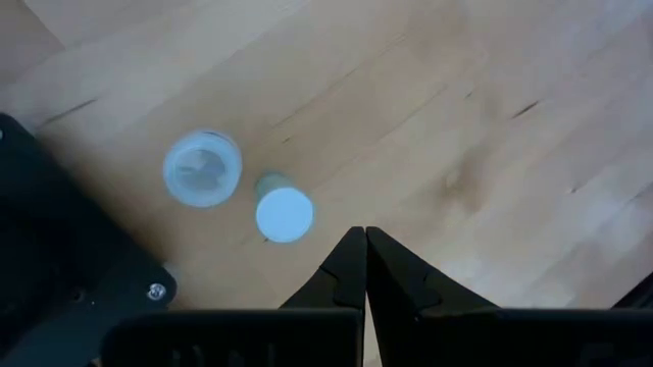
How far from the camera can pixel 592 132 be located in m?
0.271

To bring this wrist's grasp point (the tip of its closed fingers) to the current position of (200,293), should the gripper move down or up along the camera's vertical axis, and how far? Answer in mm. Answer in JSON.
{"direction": "down", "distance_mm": 50}

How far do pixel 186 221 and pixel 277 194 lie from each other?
0.085 metres

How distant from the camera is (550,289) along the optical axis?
0.975ft

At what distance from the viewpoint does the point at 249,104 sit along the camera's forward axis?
19.9 cm

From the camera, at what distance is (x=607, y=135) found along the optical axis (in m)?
0.276

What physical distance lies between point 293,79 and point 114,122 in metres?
0.104

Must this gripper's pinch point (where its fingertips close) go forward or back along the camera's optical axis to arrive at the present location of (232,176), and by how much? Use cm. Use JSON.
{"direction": "forward", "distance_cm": 3.8}

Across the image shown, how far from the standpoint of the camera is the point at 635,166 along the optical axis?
0.292 m

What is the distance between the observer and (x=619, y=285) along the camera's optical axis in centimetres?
32.1

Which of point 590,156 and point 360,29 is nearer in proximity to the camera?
point 360,29

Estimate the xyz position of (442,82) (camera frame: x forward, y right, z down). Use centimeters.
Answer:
(22.7, 7.8, -7.2)

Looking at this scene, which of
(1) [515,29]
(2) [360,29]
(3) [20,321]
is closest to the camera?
(3) [20,321]

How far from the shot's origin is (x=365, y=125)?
0.721ft

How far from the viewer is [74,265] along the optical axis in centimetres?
16.8

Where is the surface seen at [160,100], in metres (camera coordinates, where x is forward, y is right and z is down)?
(0.186, -0.096, -0.049)

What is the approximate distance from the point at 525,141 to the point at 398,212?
0.386ft

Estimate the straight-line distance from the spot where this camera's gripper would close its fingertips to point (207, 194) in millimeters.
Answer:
73

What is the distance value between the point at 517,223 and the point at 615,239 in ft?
0.391

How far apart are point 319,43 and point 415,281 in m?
0.173

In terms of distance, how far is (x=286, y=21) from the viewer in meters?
0.194

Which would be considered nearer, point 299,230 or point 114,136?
point 299,230

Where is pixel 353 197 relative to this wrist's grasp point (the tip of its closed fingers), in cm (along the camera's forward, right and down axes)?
(11.9, 0.6, -1.2)

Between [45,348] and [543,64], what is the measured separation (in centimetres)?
36.5

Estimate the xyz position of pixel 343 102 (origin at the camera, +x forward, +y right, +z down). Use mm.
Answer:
(213, 9, -54)

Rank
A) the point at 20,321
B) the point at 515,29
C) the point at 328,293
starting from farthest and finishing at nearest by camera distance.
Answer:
the point at 515,29
the point at 20,321
the point at 328,293

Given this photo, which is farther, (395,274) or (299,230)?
(299,230)
